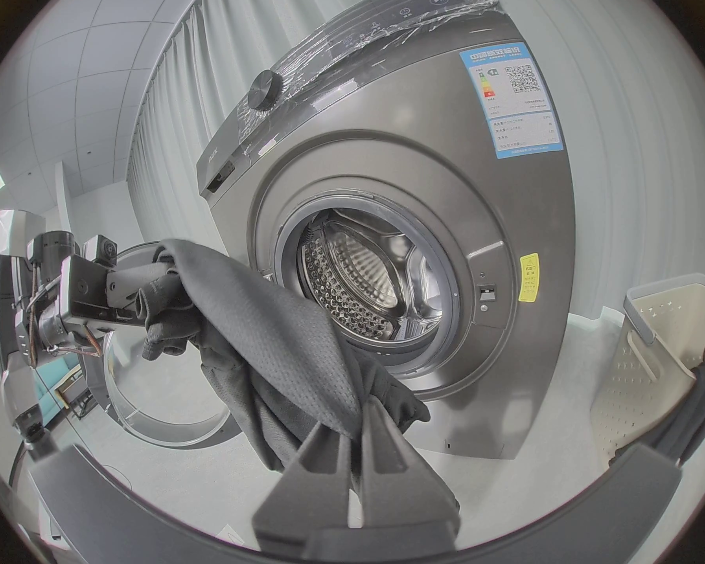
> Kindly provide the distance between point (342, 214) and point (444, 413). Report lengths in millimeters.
It's about 546 mm.
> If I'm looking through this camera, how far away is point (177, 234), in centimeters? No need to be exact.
It's roughly 169 cm from the lens.
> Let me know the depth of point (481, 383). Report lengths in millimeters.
Depth: 255 mm.
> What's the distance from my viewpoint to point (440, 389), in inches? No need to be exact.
Somewhere near 12 in.
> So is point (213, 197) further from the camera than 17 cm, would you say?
yes
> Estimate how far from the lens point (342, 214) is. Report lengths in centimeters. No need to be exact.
Close to 58 cm.
